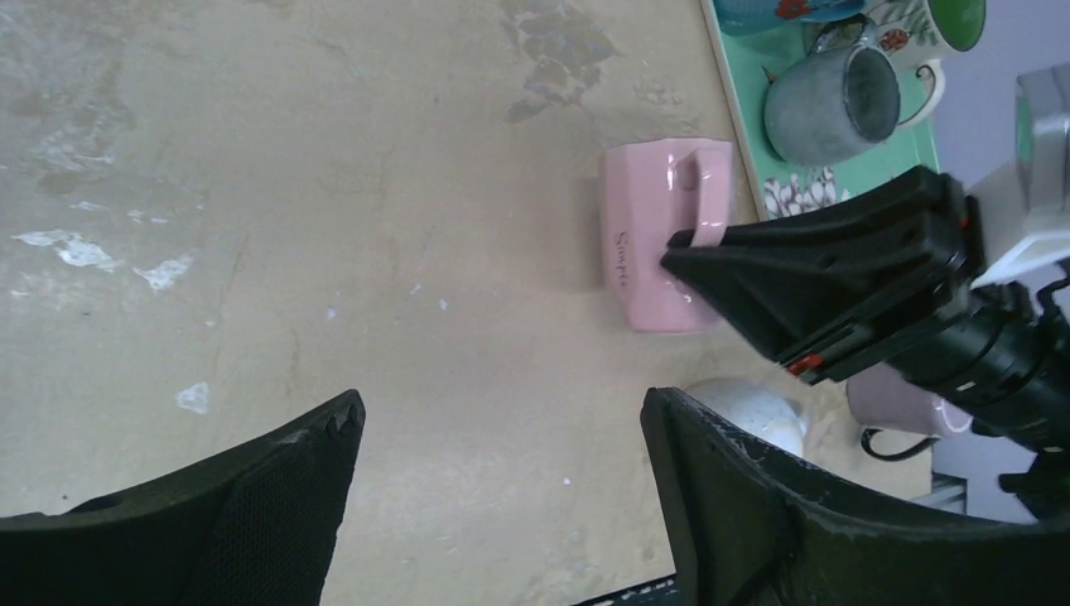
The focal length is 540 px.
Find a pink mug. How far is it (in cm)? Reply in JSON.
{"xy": [666, 177], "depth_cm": 29.8}
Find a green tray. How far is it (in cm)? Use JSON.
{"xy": [796, 190], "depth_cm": 52.8}
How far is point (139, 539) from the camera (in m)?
0.065
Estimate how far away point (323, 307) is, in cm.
32.8
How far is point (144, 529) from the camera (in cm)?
6.6
